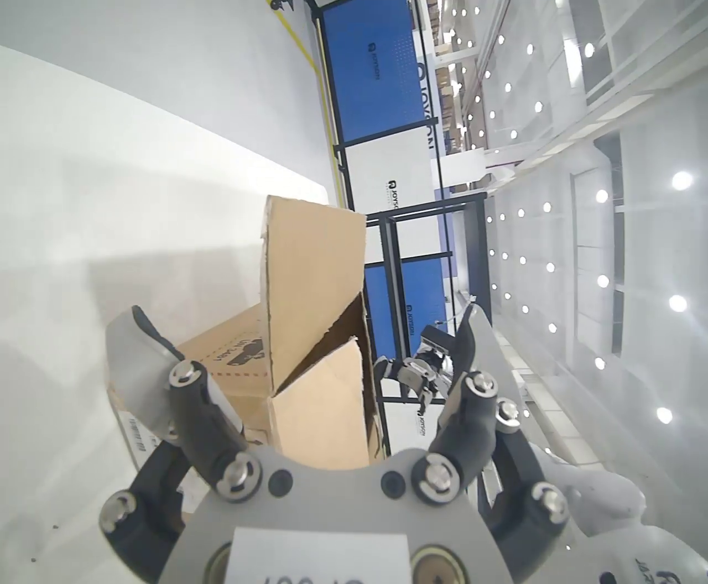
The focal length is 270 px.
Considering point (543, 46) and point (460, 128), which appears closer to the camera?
point (543, 46)

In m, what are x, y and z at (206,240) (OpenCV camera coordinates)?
(-0.170, -0.073, 0.339)

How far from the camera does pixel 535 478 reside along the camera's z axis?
0.07m

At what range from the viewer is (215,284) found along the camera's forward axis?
1.142 feet

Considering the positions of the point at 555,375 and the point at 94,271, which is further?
the point at 555,375

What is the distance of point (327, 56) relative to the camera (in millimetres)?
2839

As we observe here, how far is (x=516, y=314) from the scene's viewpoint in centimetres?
615.6

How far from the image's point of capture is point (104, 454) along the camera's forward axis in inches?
8.17

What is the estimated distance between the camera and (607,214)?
3.82m

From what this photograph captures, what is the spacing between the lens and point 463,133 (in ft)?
18.14

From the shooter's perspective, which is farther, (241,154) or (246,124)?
(246,124)

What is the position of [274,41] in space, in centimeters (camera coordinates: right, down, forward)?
(-48.5, -194.7, 190.7)

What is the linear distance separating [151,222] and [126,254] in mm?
46

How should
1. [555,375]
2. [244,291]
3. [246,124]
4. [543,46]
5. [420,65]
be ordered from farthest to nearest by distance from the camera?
[555,375] > [543,46] > [420,65] > [246,124] > [244,291]

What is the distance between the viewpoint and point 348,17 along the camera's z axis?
2680 mm

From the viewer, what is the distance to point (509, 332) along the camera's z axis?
618.5 cm

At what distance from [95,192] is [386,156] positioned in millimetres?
3166

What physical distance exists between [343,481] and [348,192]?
3.34m

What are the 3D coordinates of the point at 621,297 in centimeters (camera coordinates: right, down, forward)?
(430.9, 0.9, 374.0)

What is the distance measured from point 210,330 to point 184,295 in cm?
5.3

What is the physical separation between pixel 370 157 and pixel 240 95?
1.81 metres

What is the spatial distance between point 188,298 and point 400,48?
3567 millimetres

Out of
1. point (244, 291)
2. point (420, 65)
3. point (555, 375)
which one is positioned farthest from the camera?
point (555, 375)
